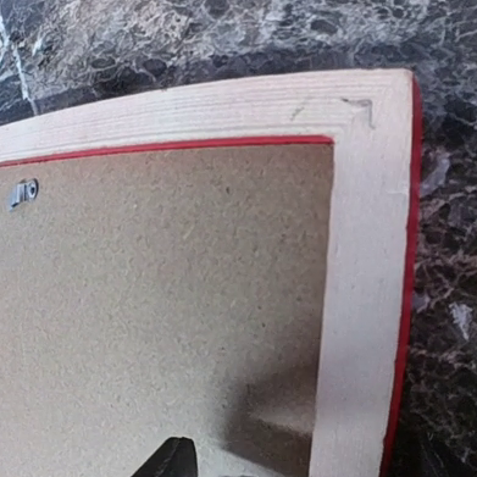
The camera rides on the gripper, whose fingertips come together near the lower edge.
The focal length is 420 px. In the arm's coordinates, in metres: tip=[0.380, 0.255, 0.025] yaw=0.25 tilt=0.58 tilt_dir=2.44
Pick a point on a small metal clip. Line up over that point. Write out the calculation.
Small metal clip: pixel (26, 190)
Spot straight below the gripper: (307, 454)
Offset right in the image ≈ -0.116 m
Offset up in the image ≈ 0.075 m
Image right, in the arm's axes = (cos(yaw), sin(yaw)) = (cos(0.25), sin(0.25)) = (0.969, 0.247)
Image up, in the arm's axes = (-sin(yaw), cos(yaw)) = (-0.247, 0.969)
Move = offset right · image right + offset up · image up = -0.116 · (0.969, 0.247) + 0.075 · (-0.247, 0.969) = (-0.131, 0.044) m
Target = tip + move = (0.380, 0.255) + (-0.131, 0.044) = (0.249, 0.299) m
Length of the move = √((-0.131)² + 0.044²) = 0.138 m
Lined up before moving (within 0.02 m)? 0.138 ≥ 0.02, so no
